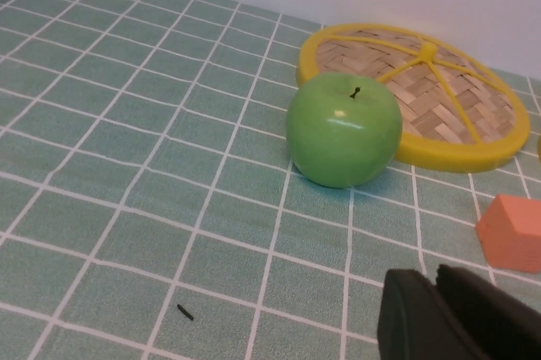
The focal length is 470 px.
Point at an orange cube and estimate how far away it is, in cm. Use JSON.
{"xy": [519, 230], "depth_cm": 29.8}
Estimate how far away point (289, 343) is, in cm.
24.6
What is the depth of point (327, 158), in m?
0.304
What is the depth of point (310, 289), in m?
0.273
